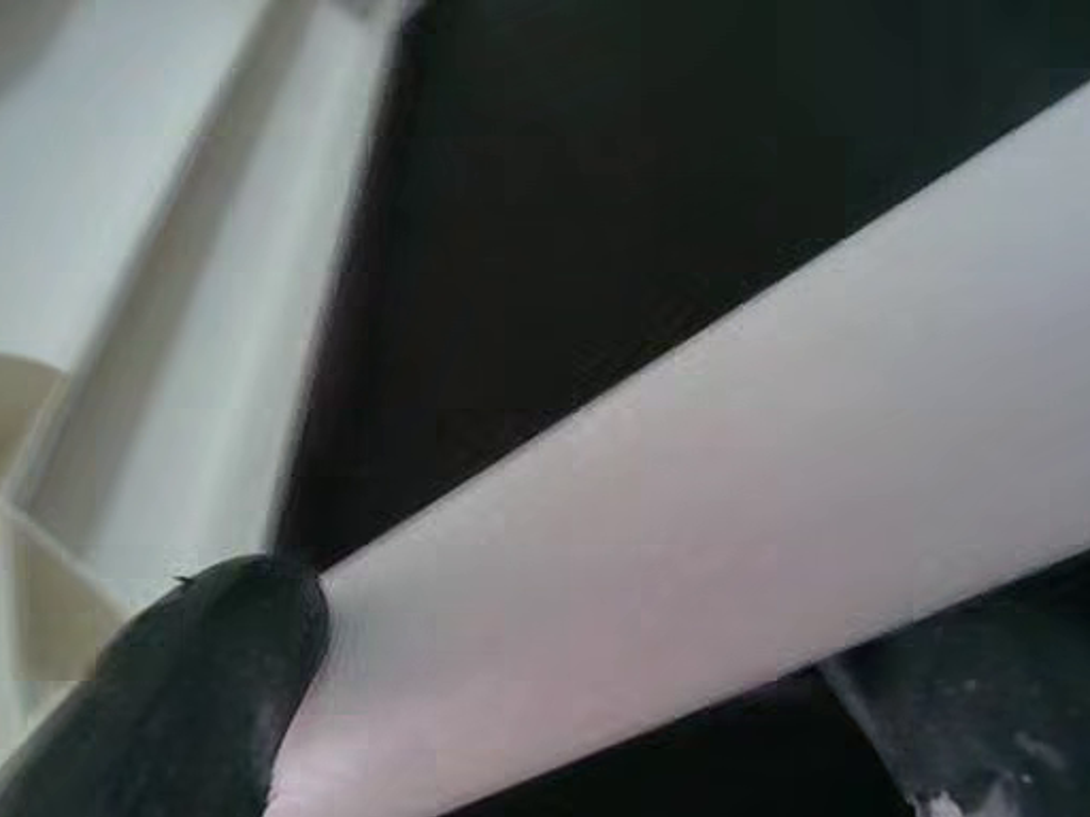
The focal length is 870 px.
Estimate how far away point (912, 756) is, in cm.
7.2
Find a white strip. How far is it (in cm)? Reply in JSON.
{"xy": [946, 409], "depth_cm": 6.7}
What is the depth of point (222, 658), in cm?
7.6
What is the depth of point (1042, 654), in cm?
6.6
